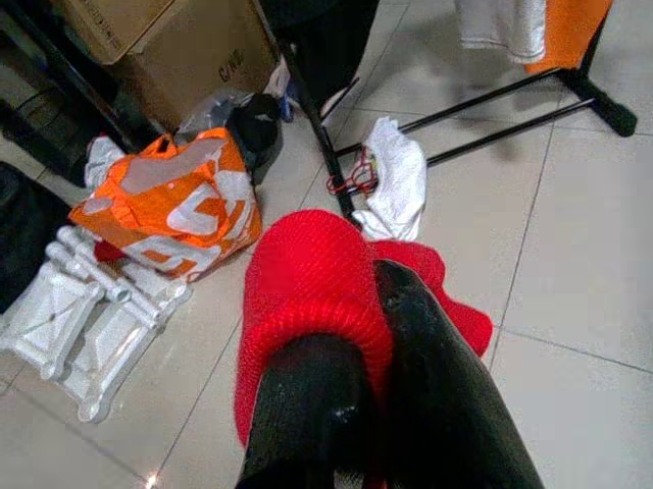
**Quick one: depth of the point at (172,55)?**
The camera is 102.9 cm from the point at (172,55).

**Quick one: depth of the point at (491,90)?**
The camera is 108.6 cm from the point at (491,90).

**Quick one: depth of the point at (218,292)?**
The camera is 103.4 cm from the point at (218,292).

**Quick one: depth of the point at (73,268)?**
The camera is 113.1 cm from the point at (73,268).

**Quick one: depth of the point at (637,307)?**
The camera is 75.1 cm from the point at (637,307).

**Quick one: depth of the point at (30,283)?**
The camera is 119.8 cm from the point at (30,283).

